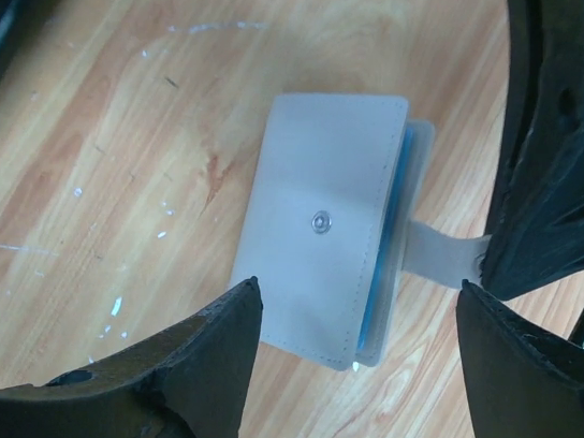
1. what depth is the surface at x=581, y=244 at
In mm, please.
119 millimeters from the camera.
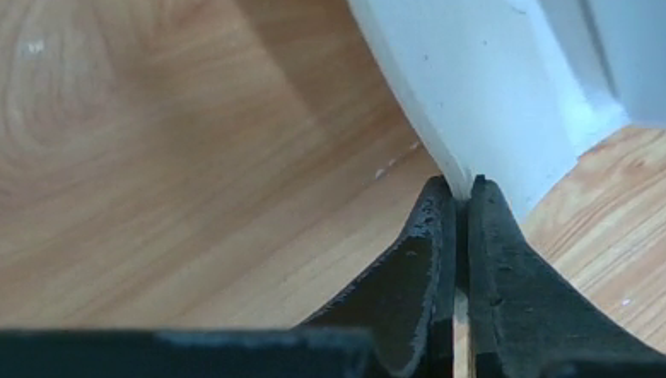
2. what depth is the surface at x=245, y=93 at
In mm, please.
160 millimeters from the camera.
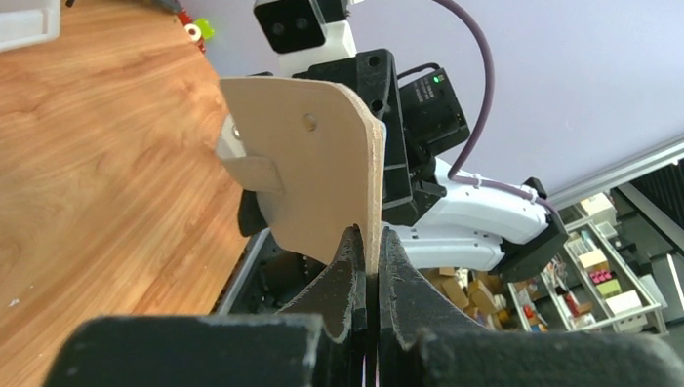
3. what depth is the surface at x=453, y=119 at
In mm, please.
343 millimeters from the camera.
